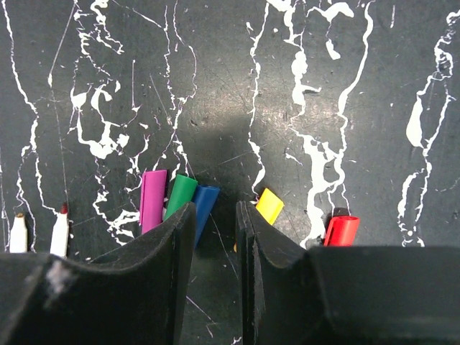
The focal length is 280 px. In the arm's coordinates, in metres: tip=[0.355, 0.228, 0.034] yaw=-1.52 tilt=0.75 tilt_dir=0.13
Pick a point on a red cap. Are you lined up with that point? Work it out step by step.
Red cap: pixel (341, 230)
Spot straight below the gripper: (217, 200)
Error right in the image ≈ 0.070 m
Error up in the image ≈ -0.016 m
Image right, in the arm's axes = (cos(yaw), sin(yaw)) = (cos(-1.52), sin(-1.52)) = (0.051, -0.999)
Image up, in the arm's axes = (-sin(yaw), cos(yaw)) = (0.999, 0.051)
Move = error right × image right + error up × image up = 0.070 × (0.051, -0.999) + (-0.016) × (0.999, 0.051) = (-0.012, -0.071) m
Target = tip + move = (0.355, 0.228) + (-0.012, -0.071) = (0.343, 0.157) m
Distance to move = √((-0.012)² + (-0.071)²) = 0.072 m
Lined up (within 0.02 m)? 0.072 ≥ 0.02, so no
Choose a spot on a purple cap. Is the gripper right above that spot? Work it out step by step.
Purple cap: pixel (152, 201)
Spot straight below the gripper: (217, 200)
Error right in the image ≈ -0.037 m
Error up in the image ≈ 0.000 m
Image right, in the arm's axes = (cos(yaw), sin(yaw)) = (cos(-1.52), sin(-1.52)) = (0.051, -0.999)
Image up, in the arm's axes = (-sin(yaw), cos(yaw)) = (0.999, 0.051)
Move = error right × image right + error up × image up = -0.037 × (0.051, -0.999) + 0.000 × (0.999, 0.051) = (-0.002, 0.037) m
Target = tip + move = (0.355, 0.228) + (-0.002, 0.037) = (0.353, 0.265) m
Distance to move = √((-0.002)² + 0.037²) = 0.037 m
Lined up (within 0.02 m)? 0.037 ≥ 0.02, so no
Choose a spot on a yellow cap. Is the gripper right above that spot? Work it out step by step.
Yellow cap: pixel (270, 205)
Spot straight below the gripper: (217, 200)
Error right in the image ≈ 0.030 m
Error up in the image ≈ -0.002 m
Image right, in the arm's axes = (cos(yaw), sin(yaw)) = (cos(-1.52), sin(-1.52)) = (0.051, -0.999)
Image up, in the arm's axes = (-sin(yaw), cos(yaw)) = (0.999, 0.051)
Move = error right × image right + error up × image up = 0.030 × (0.051, -0.999) + (-0.002) × (0.999, 0.051) = (0.000, -0.030) m
Target = tip + move = (0.355, 0.228) + (0.000, -0.030) = (0.355, 0.198) m
Distance to move = √(0.000² + (-0.030)²) = 0.030 m
Lined up (within 0.02 m)? 0.030 ≥ 0.02, so no
